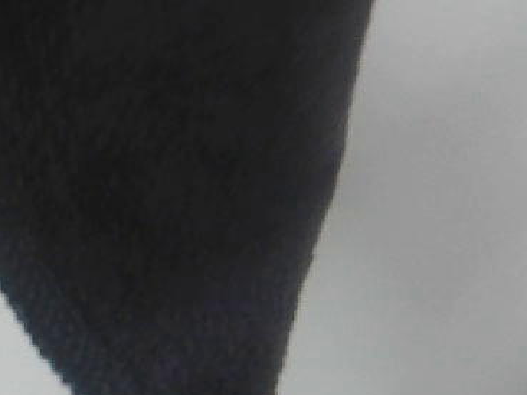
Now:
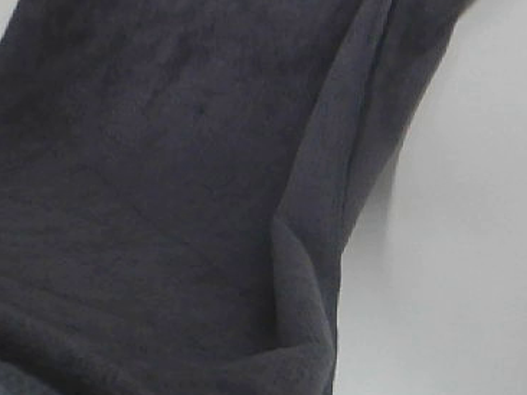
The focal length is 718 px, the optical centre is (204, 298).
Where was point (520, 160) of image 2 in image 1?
out of view
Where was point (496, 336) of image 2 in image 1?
out of view
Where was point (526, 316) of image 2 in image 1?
out of view
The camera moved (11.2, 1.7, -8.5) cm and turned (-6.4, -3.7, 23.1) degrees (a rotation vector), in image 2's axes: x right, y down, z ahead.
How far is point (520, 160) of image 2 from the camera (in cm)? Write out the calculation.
In image 1: out of view, so can't triangulate
Estimated depth ≈ 40.0 cm
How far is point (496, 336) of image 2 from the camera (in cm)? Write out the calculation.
In image 1: out of view, so can't triangulate
Estimated depth ≈ 39.8 cm
